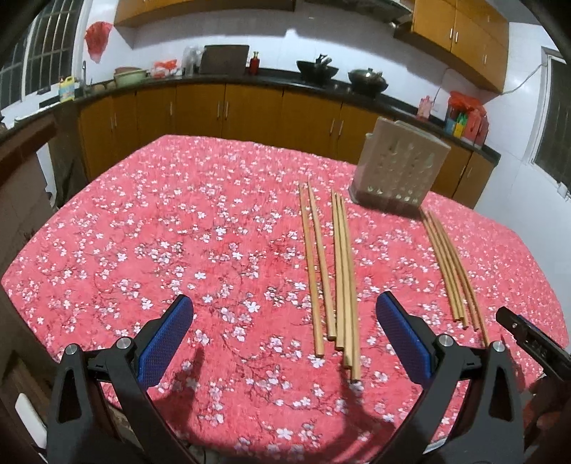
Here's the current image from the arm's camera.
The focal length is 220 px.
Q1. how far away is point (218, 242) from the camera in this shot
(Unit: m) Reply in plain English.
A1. It's 0.224 meters away.

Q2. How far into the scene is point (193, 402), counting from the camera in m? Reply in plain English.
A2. It's about 0.104 meters away.

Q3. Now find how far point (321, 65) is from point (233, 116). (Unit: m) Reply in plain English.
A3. Approximately 0.697 meters.

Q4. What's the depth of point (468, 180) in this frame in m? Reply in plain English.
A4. 1.371 meters or so.

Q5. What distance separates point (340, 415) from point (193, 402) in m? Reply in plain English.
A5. ~0.102 meters

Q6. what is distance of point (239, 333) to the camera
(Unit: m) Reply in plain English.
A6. Estimated at 0.154 meters.

